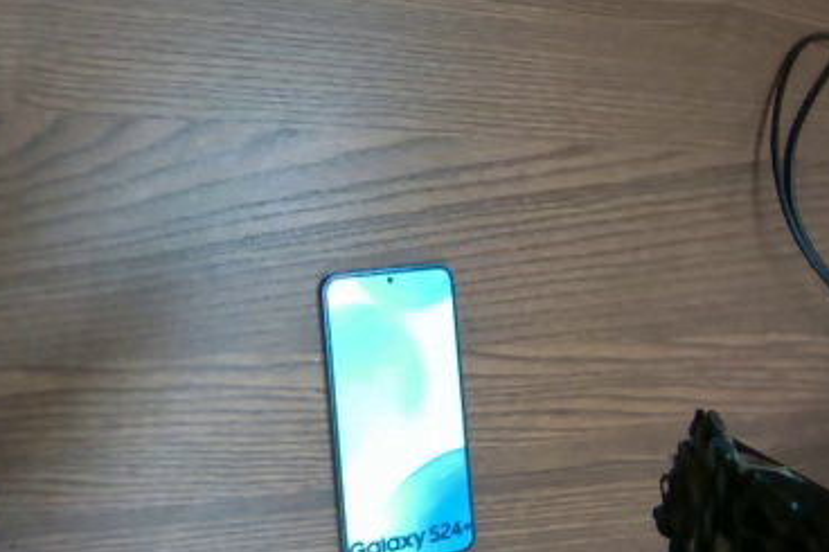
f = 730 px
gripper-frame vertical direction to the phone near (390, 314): down
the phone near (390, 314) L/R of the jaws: right
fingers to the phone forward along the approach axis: 25.9 cm
